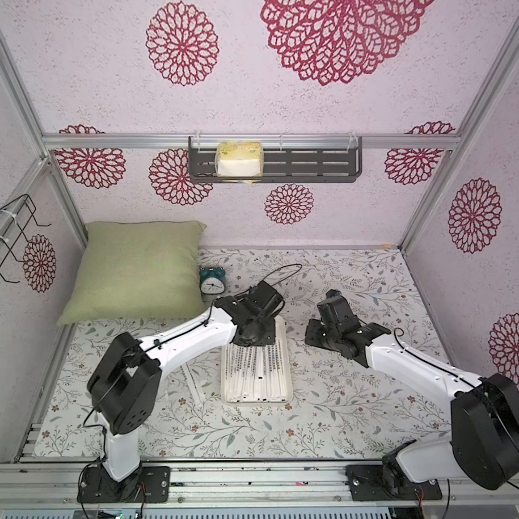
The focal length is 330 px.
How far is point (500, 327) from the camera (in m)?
0.846
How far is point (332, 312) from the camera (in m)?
0.704
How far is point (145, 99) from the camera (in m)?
0.877
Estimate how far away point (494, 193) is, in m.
0.861
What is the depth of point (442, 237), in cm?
107.5
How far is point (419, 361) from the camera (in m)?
0.534
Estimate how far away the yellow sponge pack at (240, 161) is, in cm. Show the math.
Endpoints: (240, 140), (240, 182)
Real size: about 11.4 cm
Size in the image = 182 - 140 = 42 px
Depth = focal length * real size / size in the image = 330 * 11.4 / 42 = 89.6 cm
